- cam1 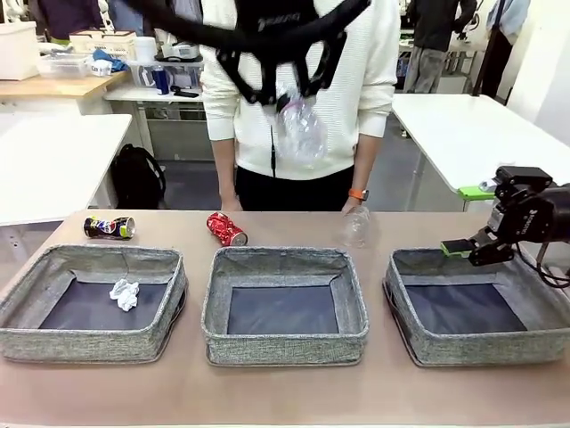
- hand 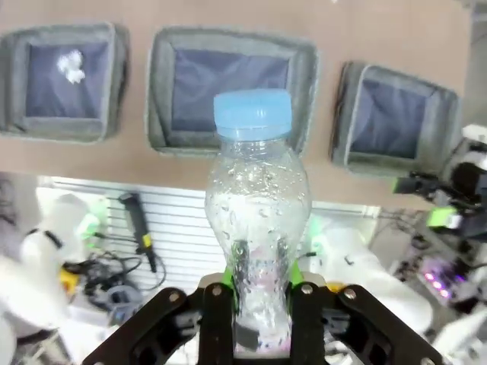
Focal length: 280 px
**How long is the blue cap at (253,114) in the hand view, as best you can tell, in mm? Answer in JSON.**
{"answer_mm": 29}

